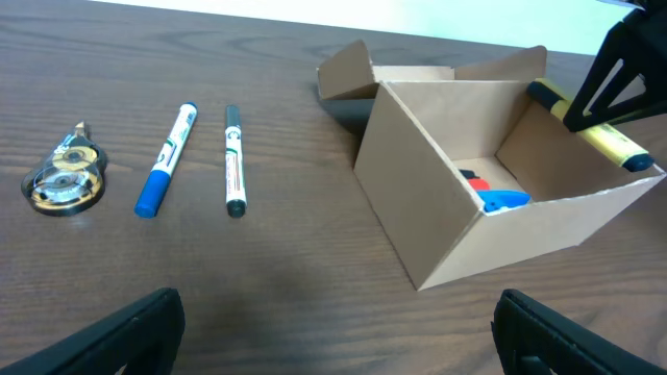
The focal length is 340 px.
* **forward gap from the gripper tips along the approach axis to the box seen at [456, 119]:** 256 mm
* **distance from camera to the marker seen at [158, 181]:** 265 mm
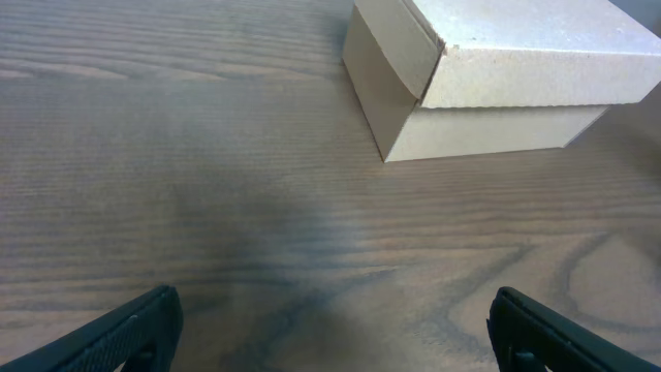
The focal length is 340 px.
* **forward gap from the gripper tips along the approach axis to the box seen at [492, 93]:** 144 mm
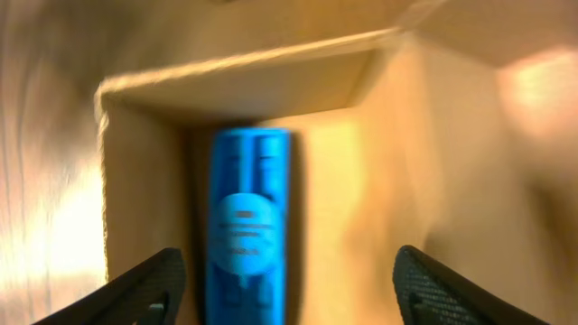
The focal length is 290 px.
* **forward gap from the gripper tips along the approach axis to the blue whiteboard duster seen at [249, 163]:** 114 mm
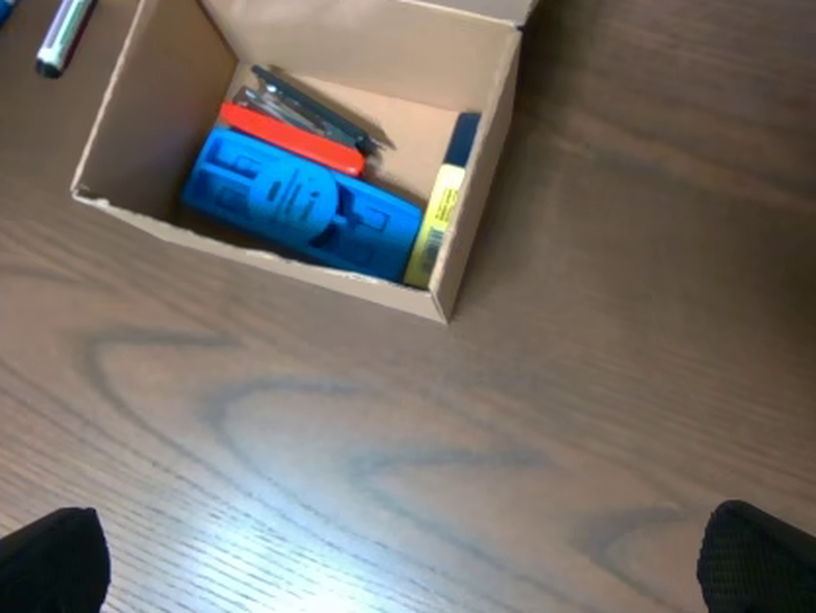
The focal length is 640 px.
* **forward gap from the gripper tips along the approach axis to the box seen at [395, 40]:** 298 mm
